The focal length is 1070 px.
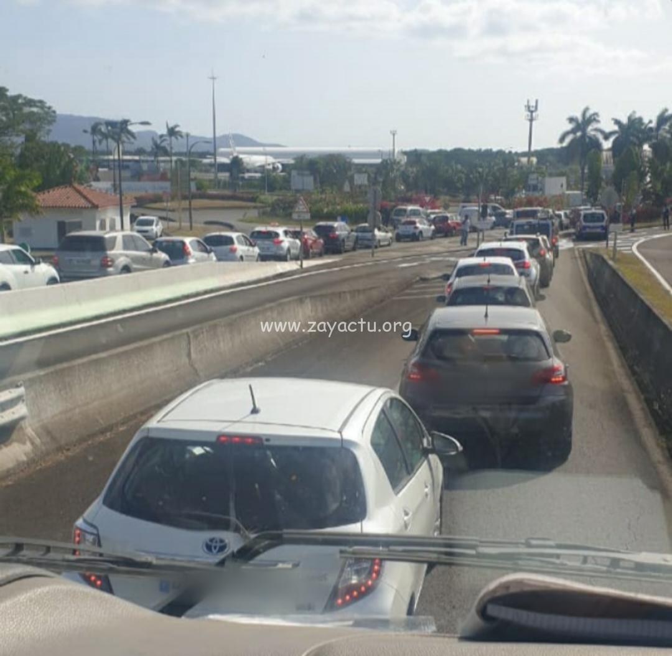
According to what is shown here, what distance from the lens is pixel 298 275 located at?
39781mm

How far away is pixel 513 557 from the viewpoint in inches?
158

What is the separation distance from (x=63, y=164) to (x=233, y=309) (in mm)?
46500

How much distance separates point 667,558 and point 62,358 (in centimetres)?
1483

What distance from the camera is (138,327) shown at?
2261cm

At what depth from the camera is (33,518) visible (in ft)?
28.7

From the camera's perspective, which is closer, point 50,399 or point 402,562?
point 402,562

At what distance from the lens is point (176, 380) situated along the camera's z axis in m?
14.9

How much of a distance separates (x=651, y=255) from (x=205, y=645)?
48.4 m

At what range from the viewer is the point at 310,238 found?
52.5 metres

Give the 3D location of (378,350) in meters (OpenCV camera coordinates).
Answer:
(0.78, 0.42, 19.89)

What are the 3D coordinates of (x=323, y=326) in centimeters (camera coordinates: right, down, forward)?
(-27, -3, 2369)

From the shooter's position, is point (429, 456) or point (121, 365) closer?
point (429, 456)

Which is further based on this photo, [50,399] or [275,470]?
[50,399]

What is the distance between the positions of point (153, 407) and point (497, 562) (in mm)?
10026

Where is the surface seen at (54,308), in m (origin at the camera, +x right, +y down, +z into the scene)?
(-6.19, -0.43, 23.53)

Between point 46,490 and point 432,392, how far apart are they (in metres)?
3.88

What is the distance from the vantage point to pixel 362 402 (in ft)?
20.3

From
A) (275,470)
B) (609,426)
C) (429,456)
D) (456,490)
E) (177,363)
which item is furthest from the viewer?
(177,363)

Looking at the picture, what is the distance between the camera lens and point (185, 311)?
26531 millimetres

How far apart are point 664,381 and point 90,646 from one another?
497 inches

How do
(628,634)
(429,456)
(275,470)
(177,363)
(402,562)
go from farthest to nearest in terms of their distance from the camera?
(177,363), (429,456), (275,470), (402,562), (628,634)

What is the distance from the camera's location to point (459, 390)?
10789 mm
